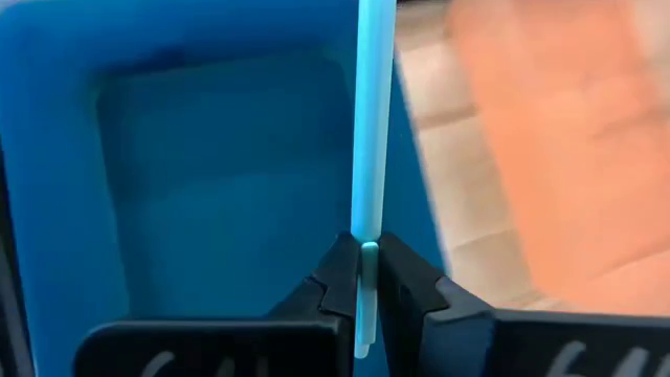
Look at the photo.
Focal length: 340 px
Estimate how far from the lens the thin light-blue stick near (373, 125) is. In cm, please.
8.9 centimeters.
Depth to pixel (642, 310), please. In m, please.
0.259 meters.
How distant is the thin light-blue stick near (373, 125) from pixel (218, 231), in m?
0.162 meters.
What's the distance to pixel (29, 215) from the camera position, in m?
0.156 meters.
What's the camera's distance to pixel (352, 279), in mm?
73 millimeters.
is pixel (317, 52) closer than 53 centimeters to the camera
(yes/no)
Yes.
